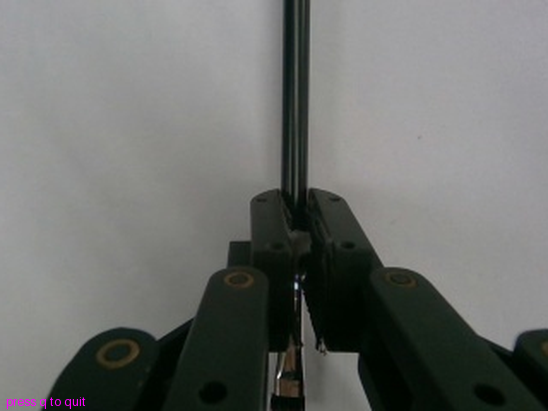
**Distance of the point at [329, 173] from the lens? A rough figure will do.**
approximately 12 centimeters

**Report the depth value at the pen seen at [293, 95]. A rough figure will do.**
approximately 10 centimeters

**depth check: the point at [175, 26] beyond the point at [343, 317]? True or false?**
true

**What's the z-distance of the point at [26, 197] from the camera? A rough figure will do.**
approximately 12 centimeters

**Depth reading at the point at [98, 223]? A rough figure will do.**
approximately 12 centimeters

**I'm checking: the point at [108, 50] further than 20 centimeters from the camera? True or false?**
false

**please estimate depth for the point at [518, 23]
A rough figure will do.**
approximately 11 centimeters

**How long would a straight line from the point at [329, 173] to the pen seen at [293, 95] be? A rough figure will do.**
approximately 3 centimeters

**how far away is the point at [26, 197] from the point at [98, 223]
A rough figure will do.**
approximately 3 centimeters

